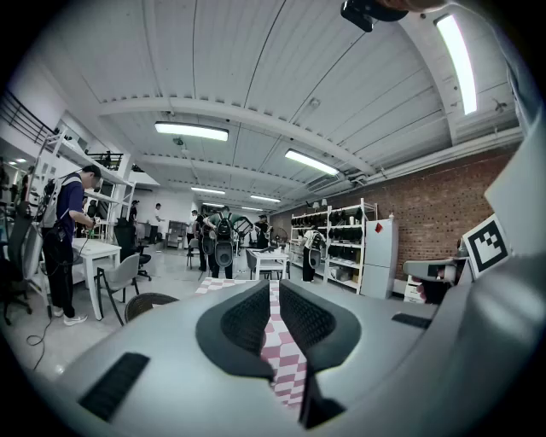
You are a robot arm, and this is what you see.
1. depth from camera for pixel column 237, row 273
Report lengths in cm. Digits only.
314.2
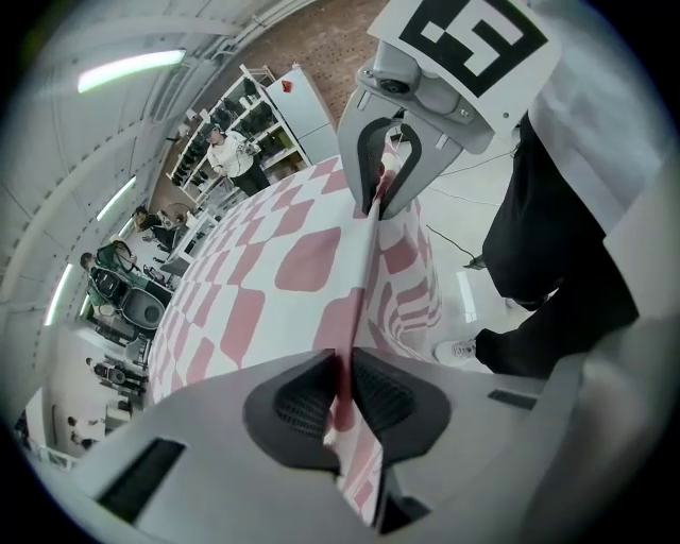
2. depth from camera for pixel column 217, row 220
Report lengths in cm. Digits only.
163.7
